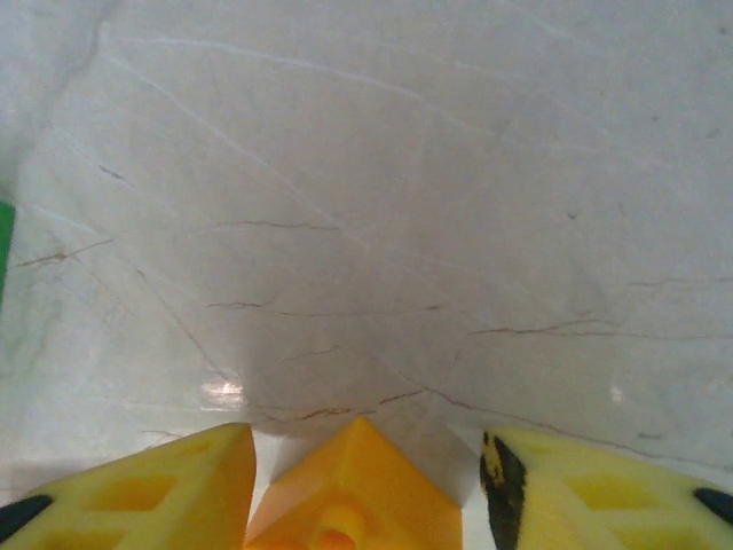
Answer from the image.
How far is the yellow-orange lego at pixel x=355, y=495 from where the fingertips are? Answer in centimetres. About 1.5 cm.
